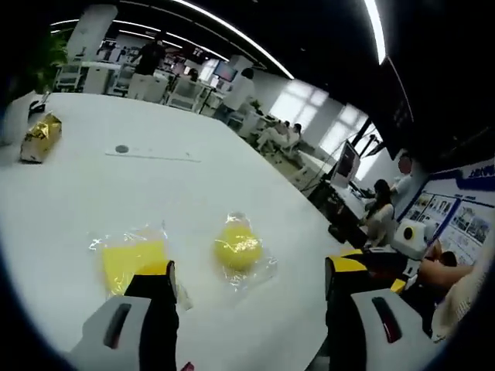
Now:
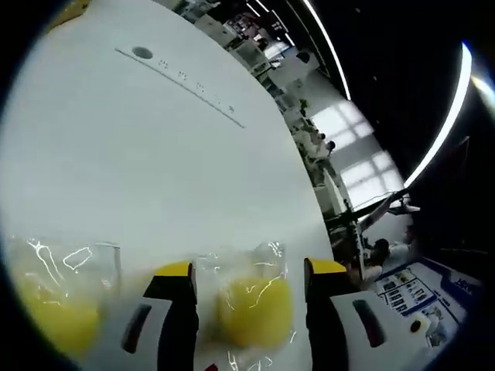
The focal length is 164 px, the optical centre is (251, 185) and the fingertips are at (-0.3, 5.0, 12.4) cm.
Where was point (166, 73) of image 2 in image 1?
[139, 154]
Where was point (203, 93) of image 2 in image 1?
[167, 154]
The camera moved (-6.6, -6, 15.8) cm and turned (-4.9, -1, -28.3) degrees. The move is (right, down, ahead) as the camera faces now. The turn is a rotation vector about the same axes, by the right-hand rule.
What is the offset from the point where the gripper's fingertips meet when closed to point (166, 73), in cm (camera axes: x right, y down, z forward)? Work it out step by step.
Match in image 1: (139, 154)
Lens distortion: too large to triangulate
Depth by eye ≈ 18.7 cm
Right of the camera ≈ -13.3 cm
Down from the camera ≈ -17.7 cm
Offset = (right, down, depth) - fingertips = (-13.3, -17.7, 18.7) - (-0.3, 5.0, 12.4) = (-13.0, -22.7, 6.3) cm
Is that point where the fingertips would close? no
